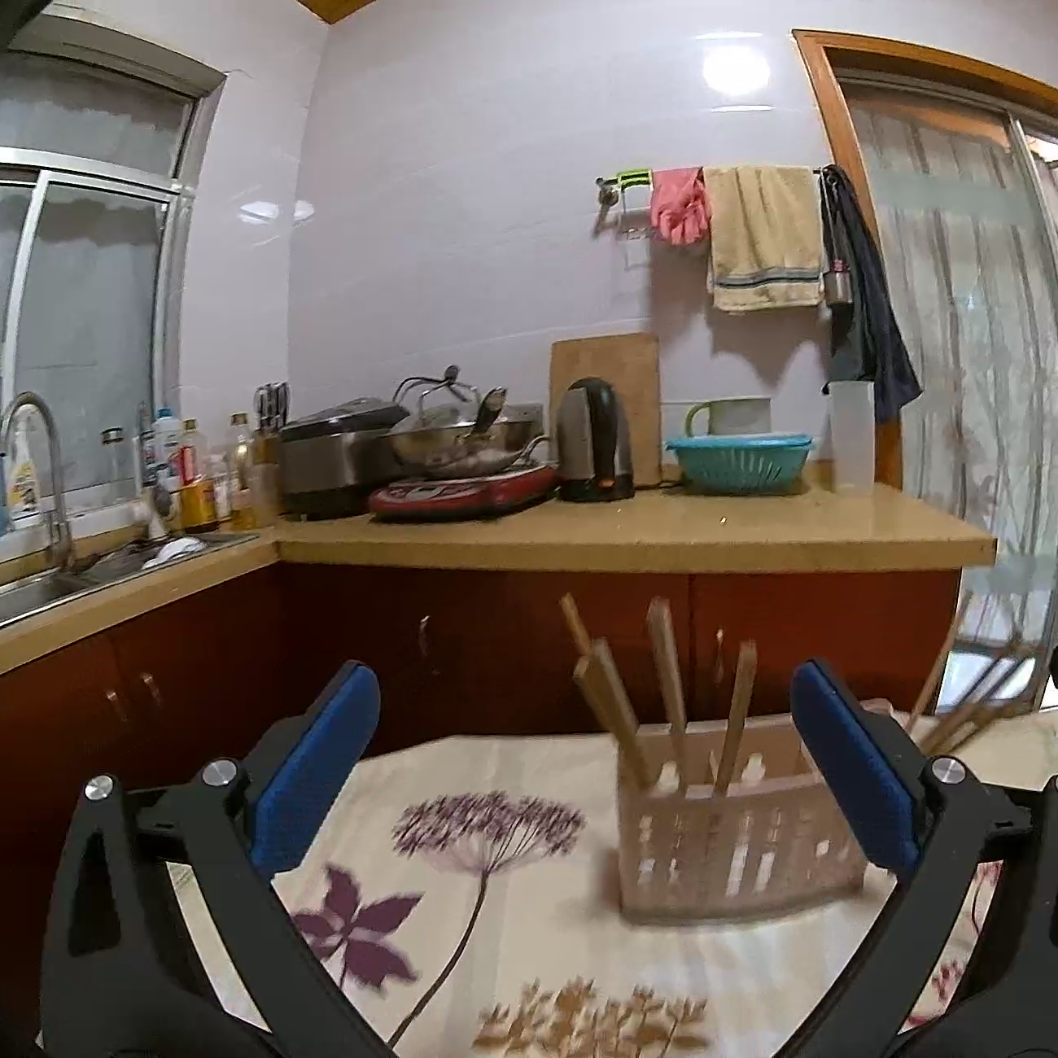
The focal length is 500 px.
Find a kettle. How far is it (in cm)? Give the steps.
Location: (593, 442)
Endpoints: (557, 441), (628, 437)
Size in the image = sqrt((628 - 557)^2 + (441 - 437)^2) = 71 px
True size: about 13.6 cm
Distance = focal length * true size / size in the image = 500 * 13.6 / 71 = 95.8 cm
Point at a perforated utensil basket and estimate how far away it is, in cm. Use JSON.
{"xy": [765, 850], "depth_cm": 24.3}
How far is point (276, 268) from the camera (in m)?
1.294
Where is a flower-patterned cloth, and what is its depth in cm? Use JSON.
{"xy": [453, 887], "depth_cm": 30.9}
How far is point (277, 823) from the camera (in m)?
0.061
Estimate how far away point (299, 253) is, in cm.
133.1
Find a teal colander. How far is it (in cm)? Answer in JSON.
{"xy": [733, 465], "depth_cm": 86.7}
